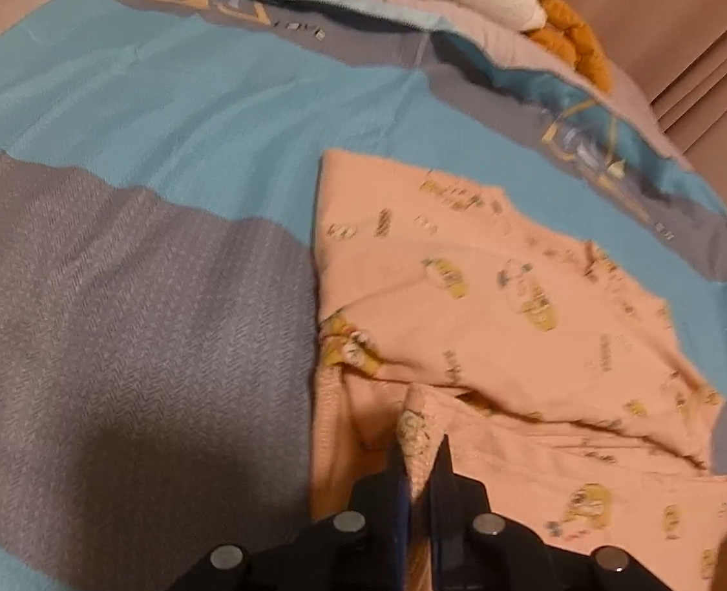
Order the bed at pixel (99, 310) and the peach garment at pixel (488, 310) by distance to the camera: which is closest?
The bed.
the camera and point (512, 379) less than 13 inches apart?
Yep.
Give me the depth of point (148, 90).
8.6 inches.
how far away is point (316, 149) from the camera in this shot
9.4 inches.
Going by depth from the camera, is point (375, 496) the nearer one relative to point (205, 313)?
Yep.
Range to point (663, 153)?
19.1 inches.
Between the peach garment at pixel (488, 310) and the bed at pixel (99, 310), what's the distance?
7.1 inches.
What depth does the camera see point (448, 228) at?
9.3 inches.
